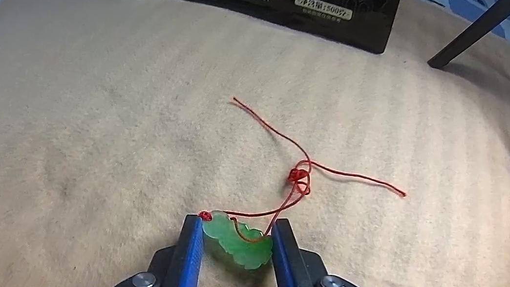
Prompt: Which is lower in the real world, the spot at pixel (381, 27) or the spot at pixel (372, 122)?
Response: The spot at pixel (372, 122).

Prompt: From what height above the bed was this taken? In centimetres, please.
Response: 13.0 cm.

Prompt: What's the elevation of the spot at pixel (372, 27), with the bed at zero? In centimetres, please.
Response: 1.9 cm.

